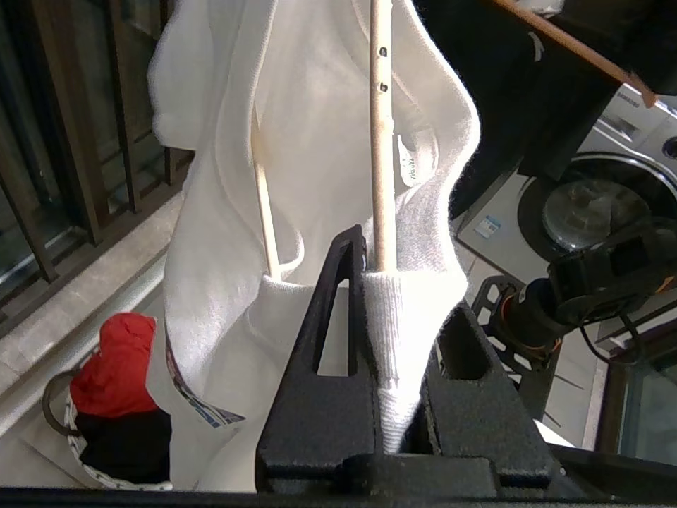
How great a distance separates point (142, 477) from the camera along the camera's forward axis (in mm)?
841

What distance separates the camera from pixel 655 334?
4.515 ft

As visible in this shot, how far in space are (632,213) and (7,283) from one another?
1.506 meters

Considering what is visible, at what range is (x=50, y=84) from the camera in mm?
744

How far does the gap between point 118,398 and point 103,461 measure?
0.116 meters

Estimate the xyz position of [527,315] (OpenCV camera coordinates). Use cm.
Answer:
(25.1, 8.2, 60.2)

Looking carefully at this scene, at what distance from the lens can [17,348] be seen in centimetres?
87.4

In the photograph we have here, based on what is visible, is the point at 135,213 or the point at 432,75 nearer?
the point at 432,75

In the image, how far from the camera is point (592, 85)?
61.0 cm

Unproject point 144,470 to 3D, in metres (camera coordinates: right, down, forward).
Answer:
(-0.363, 0.404, 0.842)

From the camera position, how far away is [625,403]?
1365mm

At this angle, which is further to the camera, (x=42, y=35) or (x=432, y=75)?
(x=42, y=35)

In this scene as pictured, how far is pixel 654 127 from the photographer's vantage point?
41.15 inches

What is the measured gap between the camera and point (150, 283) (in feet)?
3.789

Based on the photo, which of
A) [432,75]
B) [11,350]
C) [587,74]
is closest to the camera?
[432,75]

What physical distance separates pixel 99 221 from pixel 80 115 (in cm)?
26.7

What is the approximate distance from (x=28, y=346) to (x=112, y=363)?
6.88 inches

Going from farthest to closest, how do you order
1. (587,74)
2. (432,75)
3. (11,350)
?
1. (11,350)
2. (587,74)
3. (432,75)

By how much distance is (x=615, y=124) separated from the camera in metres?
1.086

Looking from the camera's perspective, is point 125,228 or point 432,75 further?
point 125,228

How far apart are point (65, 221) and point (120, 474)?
1.761ft

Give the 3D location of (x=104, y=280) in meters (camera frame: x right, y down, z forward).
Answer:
(-0.535, 0.061, 1.039)

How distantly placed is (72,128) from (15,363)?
17.84 inches
